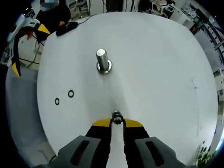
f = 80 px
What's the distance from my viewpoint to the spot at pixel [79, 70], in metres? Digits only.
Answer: 0.184
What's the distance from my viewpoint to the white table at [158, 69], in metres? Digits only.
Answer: 0.181
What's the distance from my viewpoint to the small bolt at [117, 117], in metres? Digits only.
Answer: 0.121
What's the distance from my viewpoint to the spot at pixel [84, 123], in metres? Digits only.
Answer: 0.152
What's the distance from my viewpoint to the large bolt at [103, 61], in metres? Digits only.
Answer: 0.133
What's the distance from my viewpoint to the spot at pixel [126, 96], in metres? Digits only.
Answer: 0.166
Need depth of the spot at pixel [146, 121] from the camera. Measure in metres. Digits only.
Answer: 0.149
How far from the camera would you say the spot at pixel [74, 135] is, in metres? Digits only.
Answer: 0.142
